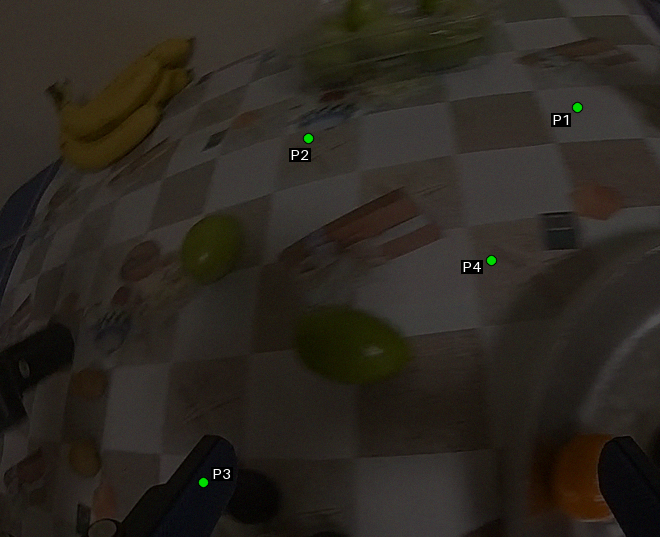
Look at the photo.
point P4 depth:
21.8 centimeters.
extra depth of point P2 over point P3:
24.3 centimeters.
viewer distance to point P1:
25.3 centimeters.
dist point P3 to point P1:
30.9 centimeters.
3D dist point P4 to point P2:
18.3 centimeters.
